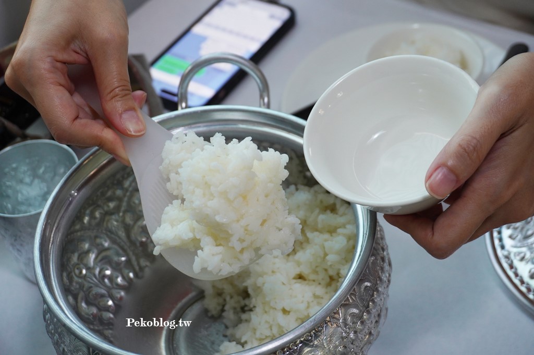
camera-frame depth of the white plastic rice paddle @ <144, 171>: 0.460 m
